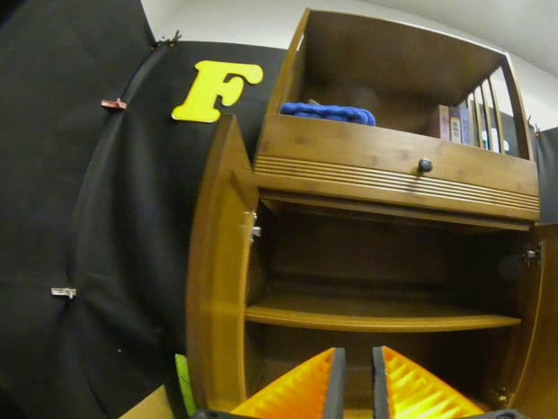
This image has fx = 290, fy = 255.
> From the camera, how far is pixel (408,250) in cm?
Roughly 78.0 centimeters.
> Determine whether pixel (427,339) or pixel (305,310) is closer to the camera.
Pixel (305,310).
> Which one's further back, pixel (420,216) or pixel (246,21)?
Pixel (246,21).
> Depth-wise, pixel (534,116) or pixel (515,268): which comes first?
Pixel (515,268).
> how far is it pixel (515,268) to pixel (427,339)
[cm]
Roughly 41.3 centimeters.
> Measure the straight-line distance from pixel (420,216) to pixel (305,310). [cm]
Roughly 28.6 centimeters.
